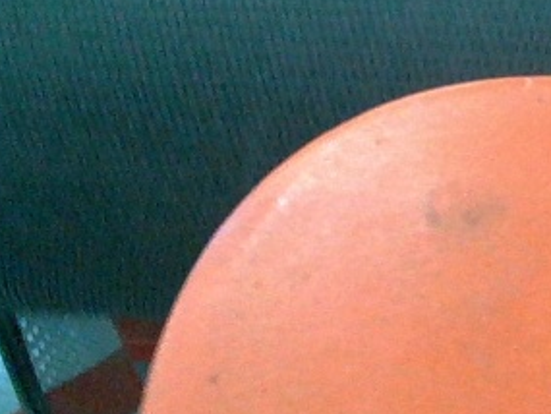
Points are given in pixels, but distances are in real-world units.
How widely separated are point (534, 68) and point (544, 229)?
7.1 centimetres

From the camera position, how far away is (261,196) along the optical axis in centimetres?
7.3

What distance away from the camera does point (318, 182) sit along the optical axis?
7.1 cm

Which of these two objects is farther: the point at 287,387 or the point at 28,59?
the point at 28,59

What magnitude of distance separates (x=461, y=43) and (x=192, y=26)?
46 mm

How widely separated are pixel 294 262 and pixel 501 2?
0.08 meters

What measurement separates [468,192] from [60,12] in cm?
9.7

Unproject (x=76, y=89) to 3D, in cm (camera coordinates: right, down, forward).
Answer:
(-3.3, -2.0, 14.0)

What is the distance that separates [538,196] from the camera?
0.06 meters

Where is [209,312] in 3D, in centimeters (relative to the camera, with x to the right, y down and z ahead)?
(-0.5, 0.9, 6.5)

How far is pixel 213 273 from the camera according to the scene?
6.8 centimetres

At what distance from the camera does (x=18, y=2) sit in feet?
0.47

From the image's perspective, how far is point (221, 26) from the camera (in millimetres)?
135

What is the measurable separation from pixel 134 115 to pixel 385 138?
0.07 metres

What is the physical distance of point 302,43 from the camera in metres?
0.13

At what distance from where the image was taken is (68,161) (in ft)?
0.47

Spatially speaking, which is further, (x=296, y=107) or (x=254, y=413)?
(x=296, y=107)

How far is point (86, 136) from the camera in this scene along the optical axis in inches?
5.57

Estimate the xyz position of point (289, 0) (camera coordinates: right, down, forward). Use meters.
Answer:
(0.002, -0.035, 0.133)
